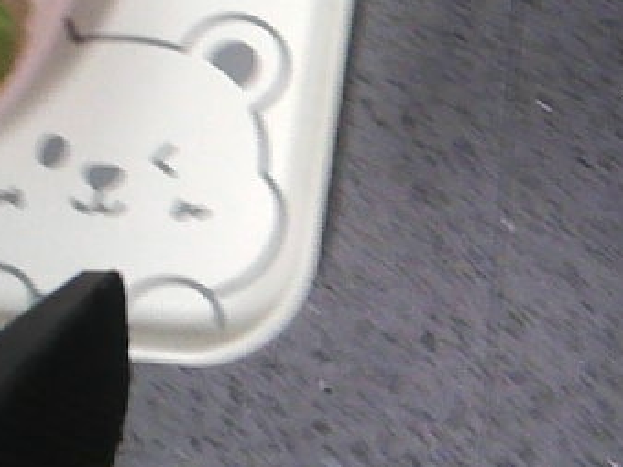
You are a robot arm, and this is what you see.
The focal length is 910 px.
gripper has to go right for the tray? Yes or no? no
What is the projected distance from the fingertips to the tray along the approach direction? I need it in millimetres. 161
